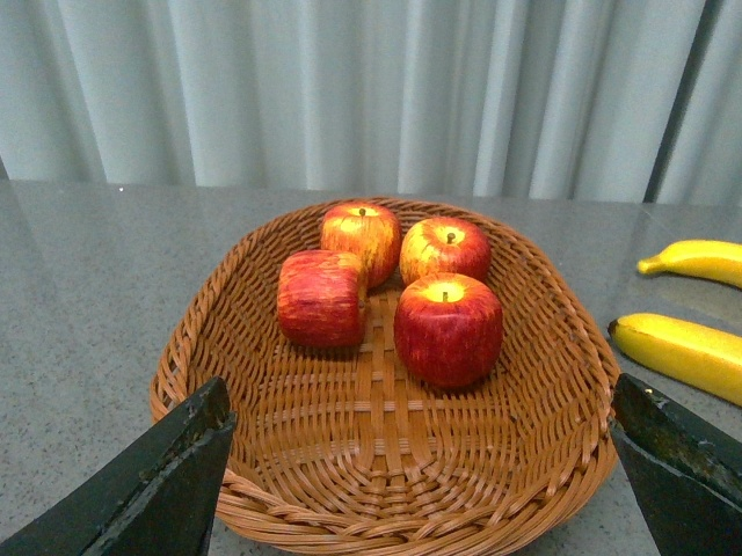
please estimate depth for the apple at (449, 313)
I'd say 10.4 in.
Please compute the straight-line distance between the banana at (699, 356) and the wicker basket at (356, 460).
Around 9.5 in.
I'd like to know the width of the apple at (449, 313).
Close to 2.5 in.
